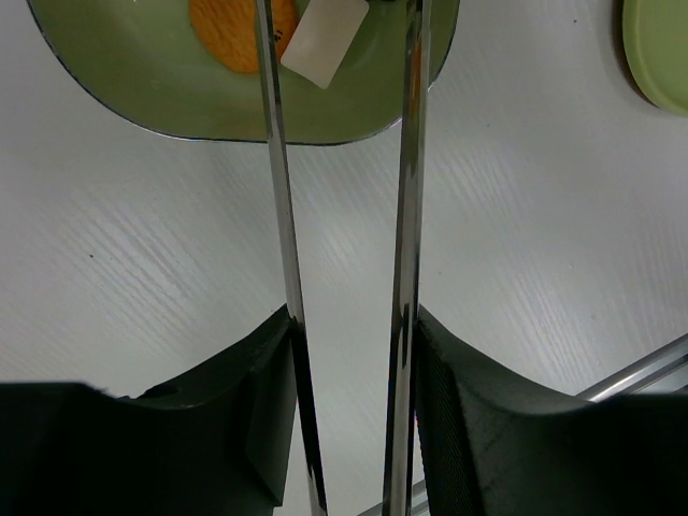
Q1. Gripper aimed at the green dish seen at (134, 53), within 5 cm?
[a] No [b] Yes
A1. a

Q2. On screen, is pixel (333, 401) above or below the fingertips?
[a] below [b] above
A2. a

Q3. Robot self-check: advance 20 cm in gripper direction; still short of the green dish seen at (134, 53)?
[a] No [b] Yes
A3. a

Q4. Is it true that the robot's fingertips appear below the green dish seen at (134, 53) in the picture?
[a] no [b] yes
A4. b

